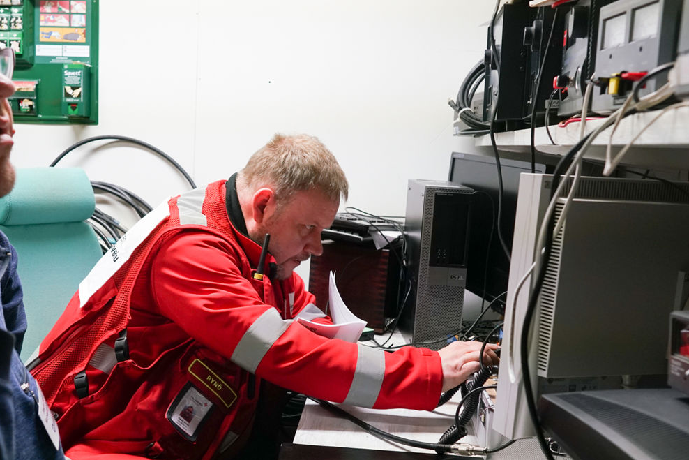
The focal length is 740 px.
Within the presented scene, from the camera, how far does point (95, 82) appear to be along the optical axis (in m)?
2.84

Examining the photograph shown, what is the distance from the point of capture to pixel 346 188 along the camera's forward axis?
182 centimetres

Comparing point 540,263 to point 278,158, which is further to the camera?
point 278,158

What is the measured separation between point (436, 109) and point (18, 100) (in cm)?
162

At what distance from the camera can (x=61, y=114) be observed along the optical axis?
2829mm

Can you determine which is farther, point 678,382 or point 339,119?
point 339,119

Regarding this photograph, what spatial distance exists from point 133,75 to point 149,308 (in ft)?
5.03

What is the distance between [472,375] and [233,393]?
509mm

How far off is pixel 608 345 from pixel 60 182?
1.62m

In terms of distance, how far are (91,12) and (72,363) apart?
5.65 feet

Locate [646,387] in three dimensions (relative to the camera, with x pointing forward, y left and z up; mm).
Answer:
(1031, -393, -210)

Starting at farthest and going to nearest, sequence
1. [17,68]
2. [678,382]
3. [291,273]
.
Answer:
1. [17,68]
2. [291,273]
3. [678,382]

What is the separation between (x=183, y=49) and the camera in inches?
112

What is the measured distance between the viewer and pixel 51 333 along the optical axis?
1.63 meters

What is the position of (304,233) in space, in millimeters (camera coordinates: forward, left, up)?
(1767, 100, -10)

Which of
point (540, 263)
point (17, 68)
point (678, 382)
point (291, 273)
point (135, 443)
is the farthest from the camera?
point (17, 68)

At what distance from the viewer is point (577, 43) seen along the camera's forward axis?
55.1 inches

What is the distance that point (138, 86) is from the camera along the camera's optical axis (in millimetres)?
2853

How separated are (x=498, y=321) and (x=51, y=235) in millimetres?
1294

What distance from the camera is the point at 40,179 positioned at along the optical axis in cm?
205

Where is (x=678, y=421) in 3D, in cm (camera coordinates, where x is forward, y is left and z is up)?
(69, -29, -17)

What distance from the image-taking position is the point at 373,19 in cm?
284

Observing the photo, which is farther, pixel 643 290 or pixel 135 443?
pixel 135 443
